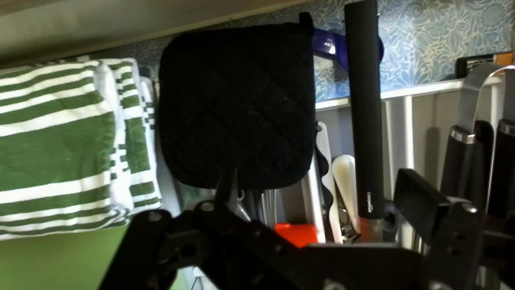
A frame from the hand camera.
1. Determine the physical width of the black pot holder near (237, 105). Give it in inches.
Approximately 7 in
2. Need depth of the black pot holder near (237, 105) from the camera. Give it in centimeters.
Approximately 29 cm
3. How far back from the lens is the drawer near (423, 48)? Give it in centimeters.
Approximately 32 cm
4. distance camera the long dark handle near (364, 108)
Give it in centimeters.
Approximately 28 cm
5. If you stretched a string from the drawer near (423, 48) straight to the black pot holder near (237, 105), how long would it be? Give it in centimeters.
Approximately 21 cm
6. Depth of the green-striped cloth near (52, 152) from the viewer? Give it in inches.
Approximately 11 in
